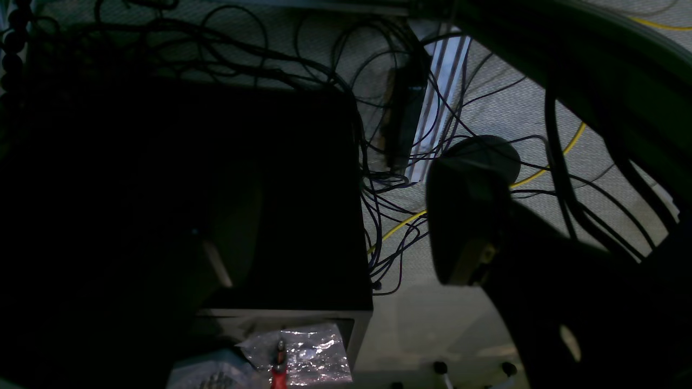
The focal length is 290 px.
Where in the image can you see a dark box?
(270, 205)

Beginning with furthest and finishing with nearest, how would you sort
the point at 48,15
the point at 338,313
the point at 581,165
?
the point at 581,165 → the point at 48,15 → the point at 338,313

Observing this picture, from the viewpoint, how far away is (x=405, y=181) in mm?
741

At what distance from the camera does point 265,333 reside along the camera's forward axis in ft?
0.892

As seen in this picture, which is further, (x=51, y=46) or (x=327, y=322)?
(x=51, y=46)

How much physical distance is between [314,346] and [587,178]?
2.952ft

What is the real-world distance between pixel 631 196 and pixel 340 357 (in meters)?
1.027

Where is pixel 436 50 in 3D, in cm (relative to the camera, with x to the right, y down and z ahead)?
(16.0, -28.0, 55.7)

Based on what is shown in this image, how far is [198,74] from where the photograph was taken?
0.576m

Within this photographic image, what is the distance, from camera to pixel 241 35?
534mm

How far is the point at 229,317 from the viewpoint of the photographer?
0.836 feet

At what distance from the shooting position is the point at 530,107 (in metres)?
0.673

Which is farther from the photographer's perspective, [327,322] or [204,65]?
[204,65]

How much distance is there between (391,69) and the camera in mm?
587

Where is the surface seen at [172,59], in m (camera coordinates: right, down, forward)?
(-0.343, -0.265, 0.557)

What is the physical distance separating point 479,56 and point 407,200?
37.4 centimetres

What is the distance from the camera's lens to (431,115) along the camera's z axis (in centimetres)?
64.0

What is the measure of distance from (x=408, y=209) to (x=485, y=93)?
1.122ft
